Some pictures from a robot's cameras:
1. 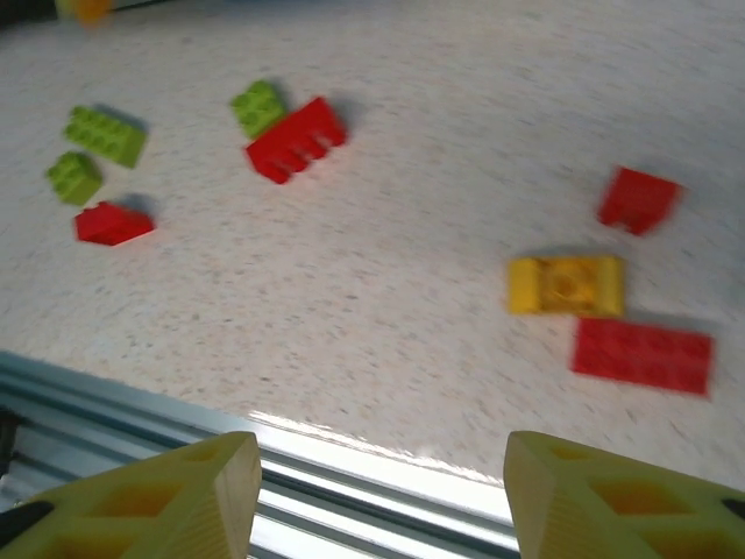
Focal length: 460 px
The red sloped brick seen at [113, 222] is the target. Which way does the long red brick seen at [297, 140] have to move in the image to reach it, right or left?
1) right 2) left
2) left
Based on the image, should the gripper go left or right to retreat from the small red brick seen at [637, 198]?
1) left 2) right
1) left
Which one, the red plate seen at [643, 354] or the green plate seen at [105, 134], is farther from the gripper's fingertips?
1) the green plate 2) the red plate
1) the green plate
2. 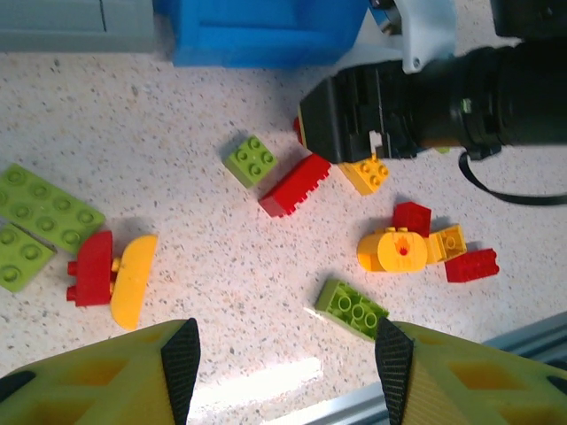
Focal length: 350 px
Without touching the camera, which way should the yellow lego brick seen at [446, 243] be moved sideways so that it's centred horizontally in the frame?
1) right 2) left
2) left
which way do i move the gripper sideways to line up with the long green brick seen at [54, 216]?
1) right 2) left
2) left
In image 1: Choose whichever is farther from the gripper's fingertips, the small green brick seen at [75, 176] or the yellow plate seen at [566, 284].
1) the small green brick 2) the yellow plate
1) the small green brick
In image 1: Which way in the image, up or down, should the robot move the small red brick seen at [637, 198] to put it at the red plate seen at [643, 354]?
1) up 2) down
2) down
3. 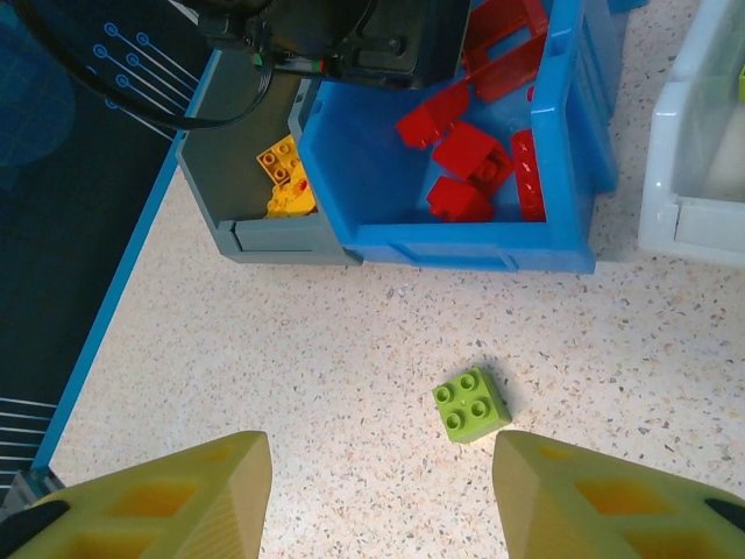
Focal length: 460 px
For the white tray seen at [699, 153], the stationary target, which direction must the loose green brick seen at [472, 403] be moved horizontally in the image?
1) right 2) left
1) right
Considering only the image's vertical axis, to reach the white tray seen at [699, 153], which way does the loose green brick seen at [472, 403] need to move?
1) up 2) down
1) up
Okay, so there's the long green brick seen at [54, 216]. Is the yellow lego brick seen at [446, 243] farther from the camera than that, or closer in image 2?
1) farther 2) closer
1) farther
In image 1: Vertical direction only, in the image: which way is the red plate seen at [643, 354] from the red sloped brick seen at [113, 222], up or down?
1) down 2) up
1) down
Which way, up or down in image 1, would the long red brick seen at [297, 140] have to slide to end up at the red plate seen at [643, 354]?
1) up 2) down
2) down
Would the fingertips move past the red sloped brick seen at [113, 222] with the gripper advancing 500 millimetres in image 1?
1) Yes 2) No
1) Yes
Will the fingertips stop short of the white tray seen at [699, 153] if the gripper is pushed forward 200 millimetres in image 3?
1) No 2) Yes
1) No
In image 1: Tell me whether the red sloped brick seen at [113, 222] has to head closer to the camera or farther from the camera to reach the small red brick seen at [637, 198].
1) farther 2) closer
2) closer
